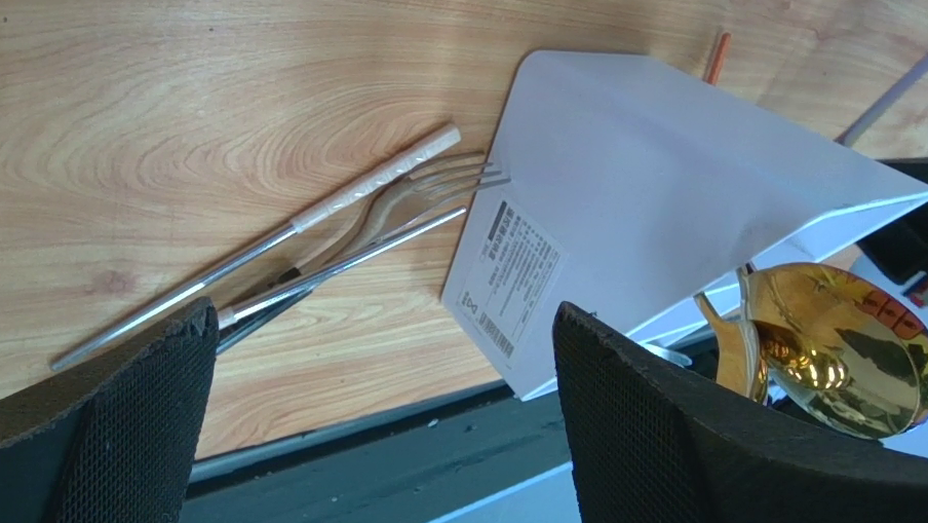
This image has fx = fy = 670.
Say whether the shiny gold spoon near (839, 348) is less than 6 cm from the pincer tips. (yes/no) no
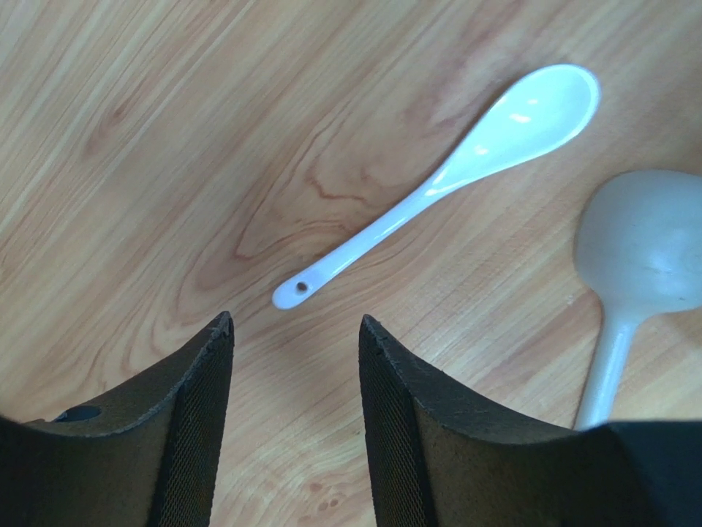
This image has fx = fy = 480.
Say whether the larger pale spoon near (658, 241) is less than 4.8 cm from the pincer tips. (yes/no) no
